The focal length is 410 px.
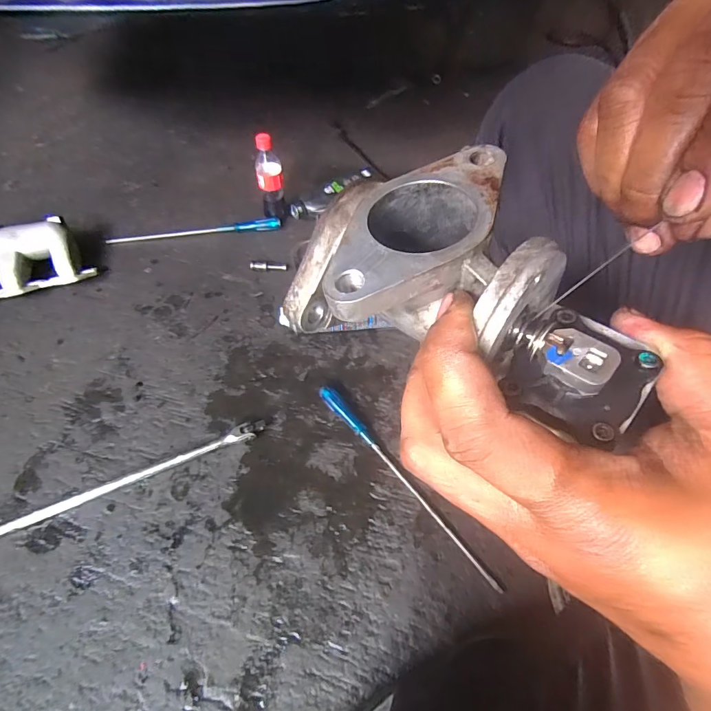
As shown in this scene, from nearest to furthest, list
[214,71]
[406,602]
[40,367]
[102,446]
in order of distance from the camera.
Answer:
[406,602] → [102,446] → [40,367] → [214,71]

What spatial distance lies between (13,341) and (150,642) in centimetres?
61.4

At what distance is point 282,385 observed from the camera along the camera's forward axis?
0.730m

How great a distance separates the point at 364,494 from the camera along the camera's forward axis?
2.049ft

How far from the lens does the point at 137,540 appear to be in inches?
23.44

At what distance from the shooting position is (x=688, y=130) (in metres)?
0.121

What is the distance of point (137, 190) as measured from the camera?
1.018m

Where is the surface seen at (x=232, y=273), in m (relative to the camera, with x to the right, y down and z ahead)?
(-0.266, -0.177, 0.878)

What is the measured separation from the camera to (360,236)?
0.144 m

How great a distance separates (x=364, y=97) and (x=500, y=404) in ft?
4.909

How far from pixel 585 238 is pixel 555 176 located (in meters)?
0.059

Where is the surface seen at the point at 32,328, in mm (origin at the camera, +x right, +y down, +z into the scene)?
(-634, -53, 801)

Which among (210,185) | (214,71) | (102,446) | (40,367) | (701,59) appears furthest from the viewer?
(214,71)

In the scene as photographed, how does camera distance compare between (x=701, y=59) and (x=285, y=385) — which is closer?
(x=701, y=59)

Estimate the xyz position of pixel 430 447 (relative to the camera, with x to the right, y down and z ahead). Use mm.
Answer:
(28, 34, 150)

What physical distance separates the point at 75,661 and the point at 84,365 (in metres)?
0.462

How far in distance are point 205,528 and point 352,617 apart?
24.5 centimetres

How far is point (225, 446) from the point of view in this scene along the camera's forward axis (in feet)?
2.177

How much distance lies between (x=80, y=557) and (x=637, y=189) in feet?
2.453

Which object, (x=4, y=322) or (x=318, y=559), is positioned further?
(x=4, y=322)

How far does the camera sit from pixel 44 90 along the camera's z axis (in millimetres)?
1283

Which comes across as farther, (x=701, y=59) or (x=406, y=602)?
(x=406, y=602)

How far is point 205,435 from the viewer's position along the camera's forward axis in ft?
2.226
